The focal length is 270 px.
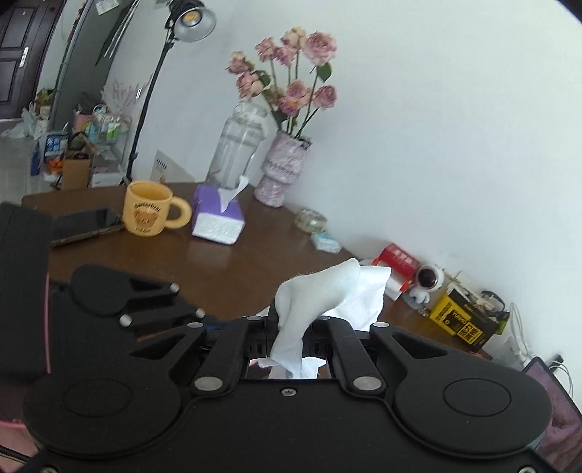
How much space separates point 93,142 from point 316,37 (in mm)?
1833

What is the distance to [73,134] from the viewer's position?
1.668 metres

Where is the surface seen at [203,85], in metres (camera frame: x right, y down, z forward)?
(-0.397, -0.732, 1.100)

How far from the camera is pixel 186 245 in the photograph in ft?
1.647

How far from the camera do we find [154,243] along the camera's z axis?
46.0 cm

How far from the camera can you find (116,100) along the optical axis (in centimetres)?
154.4

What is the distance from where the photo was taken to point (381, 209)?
766 millimetres

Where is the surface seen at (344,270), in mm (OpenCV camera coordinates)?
(25, 14, 116)

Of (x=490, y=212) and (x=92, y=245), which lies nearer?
(x=92, y=245)

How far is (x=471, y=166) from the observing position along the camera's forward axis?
59.5 cm

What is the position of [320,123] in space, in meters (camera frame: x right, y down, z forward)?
(0.109, -0.378, 0.827)

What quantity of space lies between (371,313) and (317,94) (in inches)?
26.46

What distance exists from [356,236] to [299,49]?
579 mm

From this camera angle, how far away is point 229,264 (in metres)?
0.512

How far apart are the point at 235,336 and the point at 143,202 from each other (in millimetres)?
434

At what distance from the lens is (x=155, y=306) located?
174 mm

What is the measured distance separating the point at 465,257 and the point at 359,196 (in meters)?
0.369

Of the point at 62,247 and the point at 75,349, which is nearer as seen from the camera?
the point at 75,349

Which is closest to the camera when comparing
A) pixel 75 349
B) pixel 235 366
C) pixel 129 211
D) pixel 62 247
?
pixel 235 366

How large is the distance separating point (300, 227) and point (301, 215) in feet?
0.119

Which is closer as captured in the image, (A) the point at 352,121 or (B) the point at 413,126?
(B) the point at 413,126

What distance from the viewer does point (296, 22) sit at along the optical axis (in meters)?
0.797

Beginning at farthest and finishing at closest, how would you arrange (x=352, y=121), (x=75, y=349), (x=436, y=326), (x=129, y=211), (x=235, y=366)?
(x=352, y=121) > (x=436, y=326) > (x=129, y=211) > (x=75, y=349) > (x=235, y=366)
